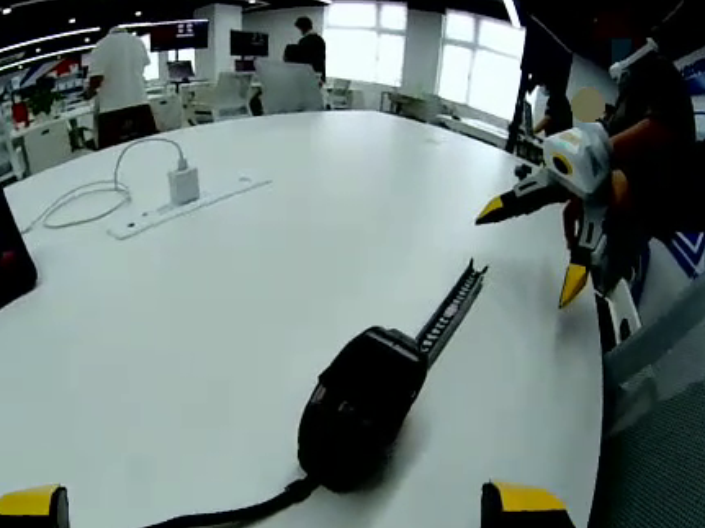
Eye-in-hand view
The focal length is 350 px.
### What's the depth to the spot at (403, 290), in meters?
0.371 m

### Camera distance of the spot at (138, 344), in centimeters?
24.3 cm

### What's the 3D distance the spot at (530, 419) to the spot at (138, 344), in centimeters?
34.2 cm

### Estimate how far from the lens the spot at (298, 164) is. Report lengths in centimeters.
71.7 cm

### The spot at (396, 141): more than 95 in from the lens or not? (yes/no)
no

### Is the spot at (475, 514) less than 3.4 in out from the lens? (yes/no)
no

